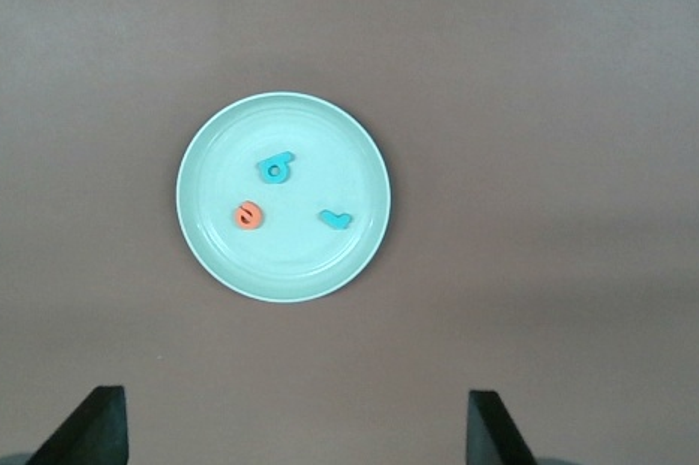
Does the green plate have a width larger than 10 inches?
nope
